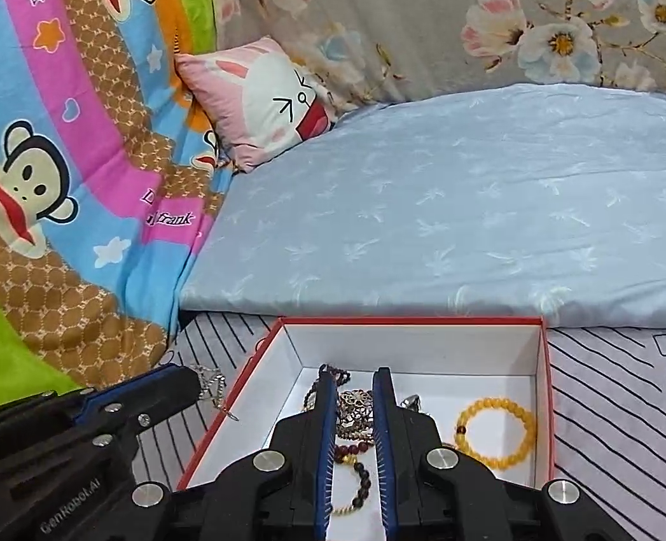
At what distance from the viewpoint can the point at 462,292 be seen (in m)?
0.35

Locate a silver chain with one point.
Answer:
(217,393)

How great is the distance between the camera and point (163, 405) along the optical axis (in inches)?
5.64

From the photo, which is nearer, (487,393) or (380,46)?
(487,393)

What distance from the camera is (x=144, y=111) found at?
68.8 centimetres

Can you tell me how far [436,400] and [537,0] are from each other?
0.94 meters

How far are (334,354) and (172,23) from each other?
2.821ft

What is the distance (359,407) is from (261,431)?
0.09 meters

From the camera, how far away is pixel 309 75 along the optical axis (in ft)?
3.42

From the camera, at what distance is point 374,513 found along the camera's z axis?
235 millimetres

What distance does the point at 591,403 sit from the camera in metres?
0.25

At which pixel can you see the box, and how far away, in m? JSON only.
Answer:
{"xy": [546, 401], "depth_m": 0.211}

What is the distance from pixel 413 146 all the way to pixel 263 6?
65.8cm

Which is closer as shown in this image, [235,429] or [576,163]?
[235,429]

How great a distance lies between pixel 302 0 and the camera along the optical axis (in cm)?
89.3

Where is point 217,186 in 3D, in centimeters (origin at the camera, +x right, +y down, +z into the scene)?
(-24.4, -17.7, 79.4)

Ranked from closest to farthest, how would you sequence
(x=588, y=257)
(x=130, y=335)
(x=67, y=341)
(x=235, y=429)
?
(x=235, y=429) → (x=588, y=257) → (x=67, y=341) → (x=130, y=335)

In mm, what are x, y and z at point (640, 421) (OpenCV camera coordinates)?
(231, 112, 213)

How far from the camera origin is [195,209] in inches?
25.36
